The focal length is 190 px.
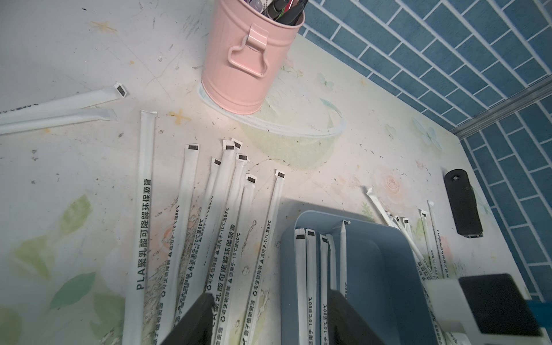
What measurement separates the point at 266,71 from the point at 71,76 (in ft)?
0.646

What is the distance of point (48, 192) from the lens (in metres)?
0.154

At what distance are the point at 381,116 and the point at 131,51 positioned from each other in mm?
501

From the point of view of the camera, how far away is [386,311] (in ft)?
0.827

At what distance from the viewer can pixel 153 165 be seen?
0.196 metres

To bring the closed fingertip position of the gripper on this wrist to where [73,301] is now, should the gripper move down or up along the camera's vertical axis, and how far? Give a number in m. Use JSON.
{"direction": "down", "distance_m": 0.028}

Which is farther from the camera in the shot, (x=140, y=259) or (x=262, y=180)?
(x=262, y=180)

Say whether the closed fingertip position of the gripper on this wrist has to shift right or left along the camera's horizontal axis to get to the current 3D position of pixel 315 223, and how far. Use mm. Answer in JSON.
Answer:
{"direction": "right", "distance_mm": 55}

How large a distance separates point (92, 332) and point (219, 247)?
0.102m

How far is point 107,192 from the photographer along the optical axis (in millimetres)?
171

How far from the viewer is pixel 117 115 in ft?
0.653

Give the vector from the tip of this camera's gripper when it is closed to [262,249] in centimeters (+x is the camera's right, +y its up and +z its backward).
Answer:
(-0.7, -1.6, -11.7)

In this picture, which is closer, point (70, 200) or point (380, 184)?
point (70, 200)

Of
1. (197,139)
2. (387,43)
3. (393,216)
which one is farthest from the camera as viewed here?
(387,43)

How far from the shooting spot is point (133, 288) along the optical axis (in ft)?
0.500

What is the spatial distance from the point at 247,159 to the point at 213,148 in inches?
1.69

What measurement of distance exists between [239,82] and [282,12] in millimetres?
78

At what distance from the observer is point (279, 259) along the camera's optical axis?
0.217 metres

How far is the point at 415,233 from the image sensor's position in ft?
1.161

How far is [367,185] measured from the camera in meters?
0.342

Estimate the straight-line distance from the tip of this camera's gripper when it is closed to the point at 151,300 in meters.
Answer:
0.119

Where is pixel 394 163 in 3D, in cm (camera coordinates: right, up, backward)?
(27.0, 4.3, -41.6)

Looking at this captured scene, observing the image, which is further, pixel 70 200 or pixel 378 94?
pixel 378 94

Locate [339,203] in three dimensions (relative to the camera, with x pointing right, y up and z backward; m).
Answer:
(0.106, -0.027, -0.293)

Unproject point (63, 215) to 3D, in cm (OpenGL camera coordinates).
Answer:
(-16.4, -2.2, -15.3)

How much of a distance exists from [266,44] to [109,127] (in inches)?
6.76

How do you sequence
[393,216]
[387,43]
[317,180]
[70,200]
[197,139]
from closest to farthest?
[70,200] → [197,139] → [317,180] → [393,216] → [387,43]
